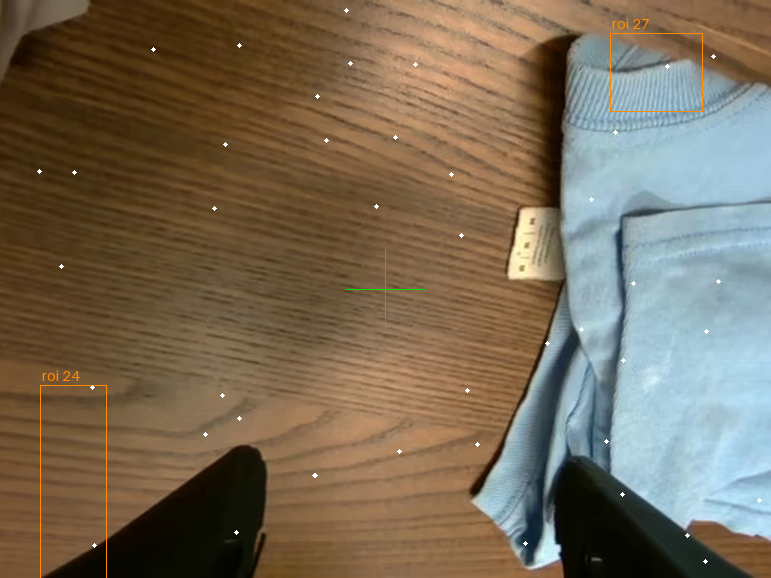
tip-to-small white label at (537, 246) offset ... 44 millimeters right, 5 millimeters up, 101 millimeters forward
